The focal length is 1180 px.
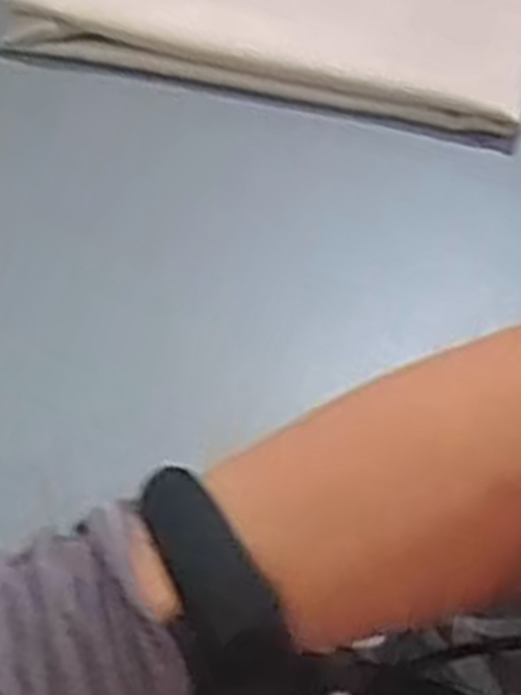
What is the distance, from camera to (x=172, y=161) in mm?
656

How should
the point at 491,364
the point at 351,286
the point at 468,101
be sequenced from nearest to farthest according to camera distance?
1. the point at 491,364
2. the point at 468,101
3. the point at 351,286

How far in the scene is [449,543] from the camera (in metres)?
0.344

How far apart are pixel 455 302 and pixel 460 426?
0.320m

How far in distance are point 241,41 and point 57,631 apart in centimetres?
37.5

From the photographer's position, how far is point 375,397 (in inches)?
14.44

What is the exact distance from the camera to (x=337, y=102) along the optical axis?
24.38 inches

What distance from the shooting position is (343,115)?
620mm

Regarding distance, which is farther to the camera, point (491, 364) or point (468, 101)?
point (468, 101)

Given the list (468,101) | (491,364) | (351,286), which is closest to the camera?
(491,364)

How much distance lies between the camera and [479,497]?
0.337 meters

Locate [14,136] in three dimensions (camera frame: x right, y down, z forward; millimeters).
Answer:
(-139, -120, 666)

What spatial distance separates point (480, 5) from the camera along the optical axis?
646 mm

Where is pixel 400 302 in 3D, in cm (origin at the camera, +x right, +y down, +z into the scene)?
(7.9, -2.5, 66.2)

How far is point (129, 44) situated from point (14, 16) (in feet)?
0.219

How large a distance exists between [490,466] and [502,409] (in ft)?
0.058

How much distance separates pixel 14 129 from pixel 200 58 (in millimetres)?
116

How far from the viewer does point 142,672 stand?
0.347 metres

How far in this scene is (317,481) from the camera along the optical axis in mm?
354

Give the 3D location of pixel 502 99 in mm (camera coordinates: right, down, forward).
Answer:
(125, -128, 607)

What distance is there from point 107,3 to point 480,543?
41.7cm

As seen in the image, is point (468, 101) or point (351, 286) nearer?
point (468, 101)

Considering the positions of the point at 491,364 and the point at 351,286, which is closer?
the point at 491,364
